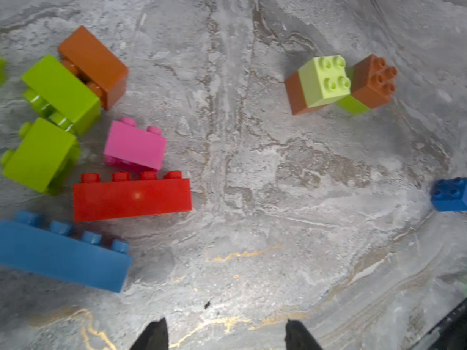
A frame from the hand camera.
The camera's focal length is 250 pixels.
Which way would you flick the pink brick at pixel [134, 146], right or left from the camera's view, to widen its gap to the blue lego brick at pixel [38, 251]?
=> right
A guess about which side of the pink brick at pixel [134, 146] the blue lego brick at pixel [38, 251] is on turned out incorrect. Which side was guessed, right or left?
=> right
